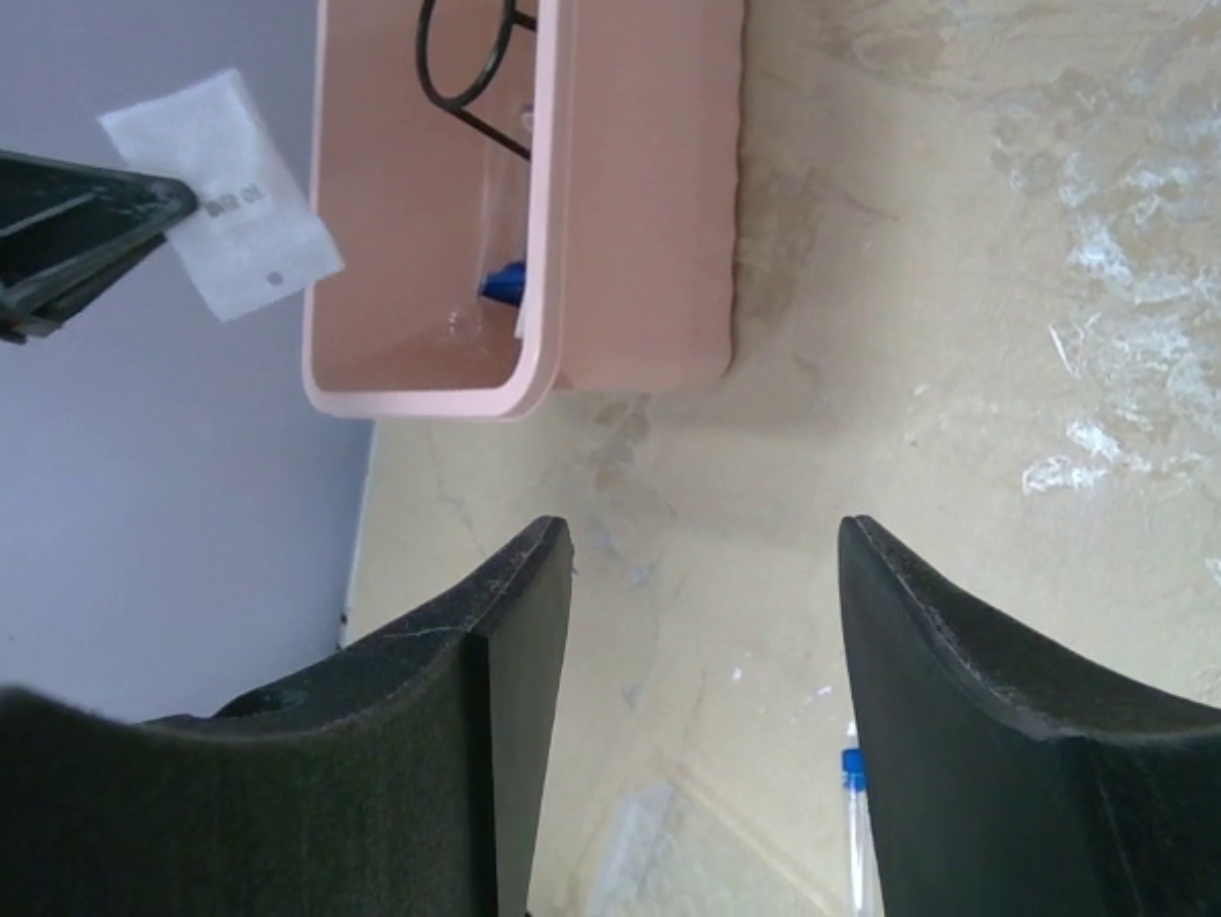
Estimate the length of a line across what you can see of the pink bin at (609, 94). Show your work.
Actual size ≈ 23.0 cm
Edge pixels: (314, 168), (736, 183)
Size in the image = √((736 − 314)² + (183 − 168)²) = 422 px
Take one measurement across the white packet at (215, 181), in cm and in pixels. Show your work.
Actual size ≈ 9.3 cm
Edge pixels: (169, 97), (280, 296)
Size in the image = √((280 − 169)² + (296 − 97)²) = 228 px
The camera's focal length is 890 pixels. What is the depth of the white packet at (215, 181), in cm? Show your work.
Depth = focal length × actual size / size in the image = 890 × 9.3 / 228 = 36.3 cm
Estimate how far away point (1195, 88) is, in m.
0.32
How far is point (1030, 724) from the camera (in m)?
0.06
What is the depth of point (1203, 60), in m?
0.32
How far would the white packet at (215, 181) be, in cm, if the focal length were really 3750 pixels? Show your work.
Depth = focal length × actual size / size in the image = 3750 × 9.3 / 228 = 153.0 cm
